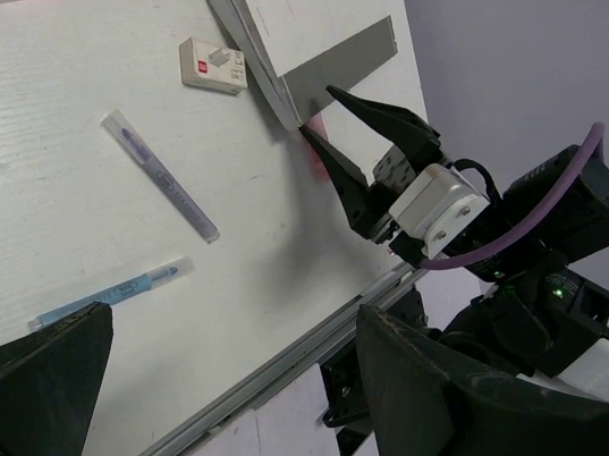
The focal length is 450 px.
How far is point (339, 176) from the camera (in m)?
0.366
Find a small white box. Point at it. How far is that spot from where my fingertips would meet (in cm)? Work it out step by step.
Where the fingertips would meet: pixel (231, 314), depth ≈ 14.9 cm
Small white box: pixel (214, 67), depth ≈ 34.5 cm
Ahead = object depth - fingertip depth = 34.5 - 14.9 = 19.6 cm
Right of the fingertips ≈ -2.0 cm
Down from the fingertips ≈ -16.9 cm
Distance = sqrt(ahead^2 + right^2 + down^2) = sqrt(19.6^2 + (-2.0)^2 + (-16.9)^2) = 26.0 cm
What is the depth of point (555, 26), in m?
0.516
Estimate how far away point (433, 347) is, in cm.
10.2
